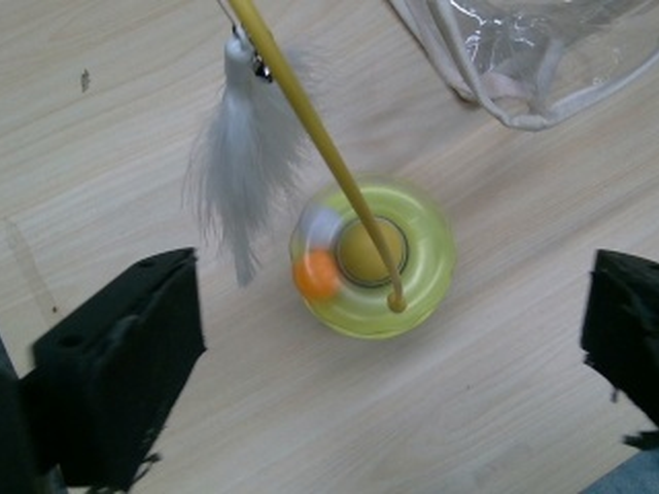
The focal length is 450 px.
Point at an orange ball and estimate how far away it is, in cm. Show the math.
Position in the image: (316, 270)
Edge pixels: (309, 253), (324, 298)
Apparent size = sqrt((324 - 309)**2 + (298 - 253)**2) = 47 px
Real size ~ 2.4 cm
Distance from the camera = focal length * real size / apparent size = 450 * 2.4 / 47 = 23.0 cm
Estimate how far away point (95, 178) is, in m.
0.288
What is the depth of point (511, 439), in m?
0.271
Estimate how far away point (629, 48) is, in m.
0.320
